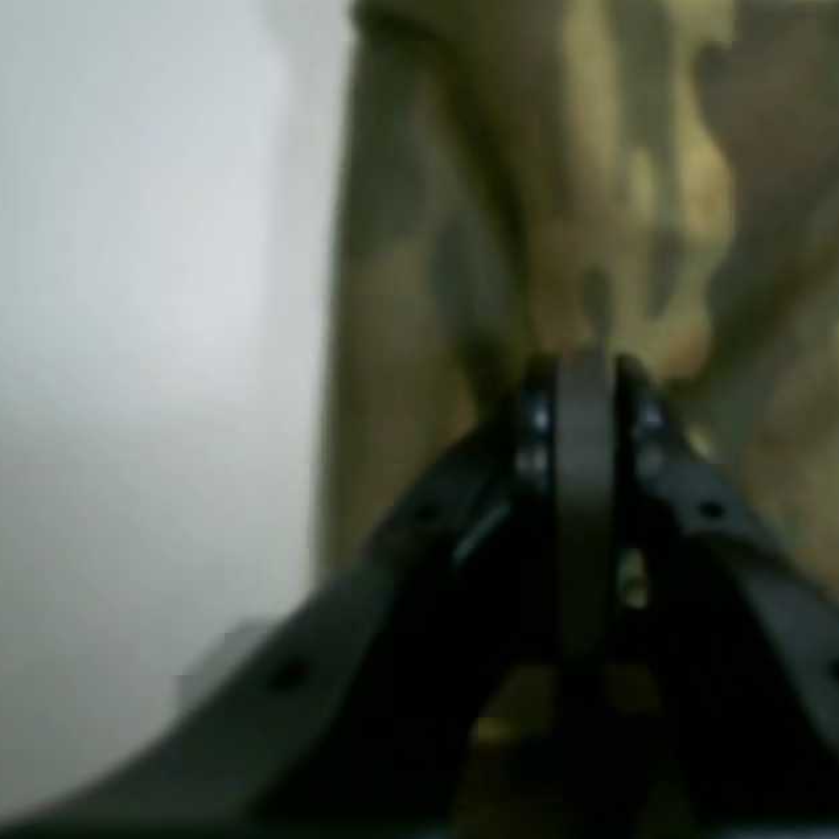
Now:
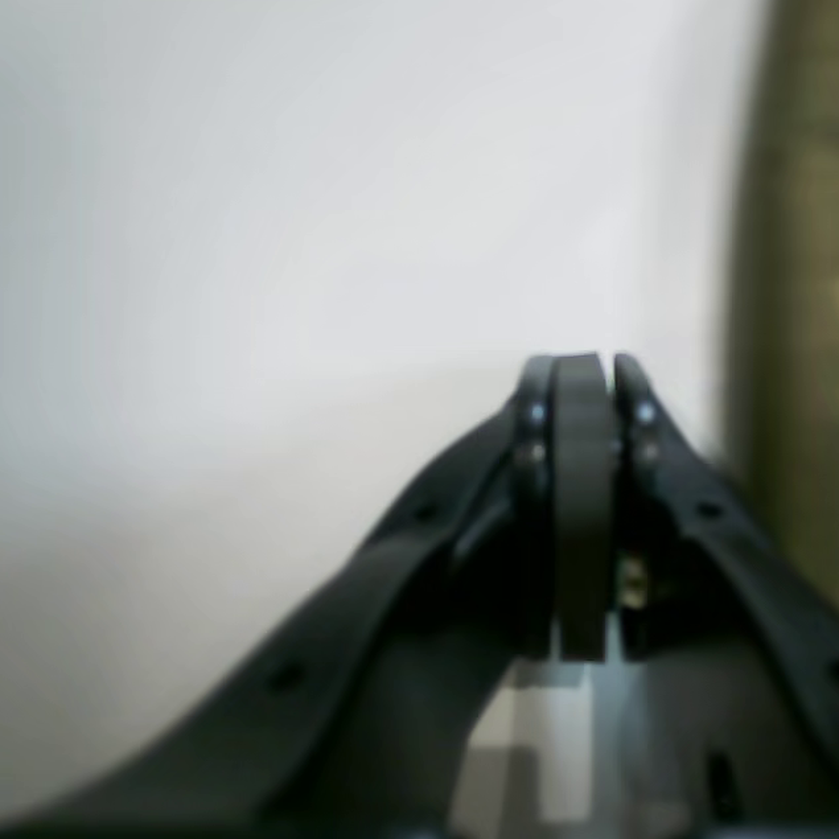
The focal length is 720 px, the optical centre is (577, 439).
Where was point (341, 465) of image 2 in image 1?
[113, 505]
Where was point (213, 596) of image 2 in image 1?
out of view
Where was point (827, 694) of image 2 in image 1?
on the gripper
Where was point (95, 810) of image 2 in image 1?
on the gripper
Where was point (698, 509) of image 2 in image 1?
on the gripper
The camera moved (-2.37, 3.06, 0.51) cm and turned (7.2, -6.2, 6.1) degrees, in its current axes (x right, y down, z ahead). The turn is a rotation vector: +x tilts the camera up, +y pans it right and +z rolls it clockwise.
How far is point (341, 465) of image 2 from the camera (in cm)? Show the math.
Match in image 1: (113, 505)
Lens distortion: small
Corrected for the turn = (113, 505) rotated by (-7.2, 6.2, -6.1) degrees = (221, 634)
Disparity in y = 634 - 465 = 169 px
Pixels from centre = 634 - 439 = 195 px
Depth = (focal length * move down - pixels from centre * move ahead) / disparity = (720 * 3.06 - 195 * 0.51) / 169 = (2203.2 - 99.45) / 169 = 2103.75 / 169 = 12.4 cm
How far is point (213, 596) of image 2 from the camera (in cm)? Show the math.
Match in image 1: out of view, so can't triangulate
Depth by eye ~ 12.2 cm
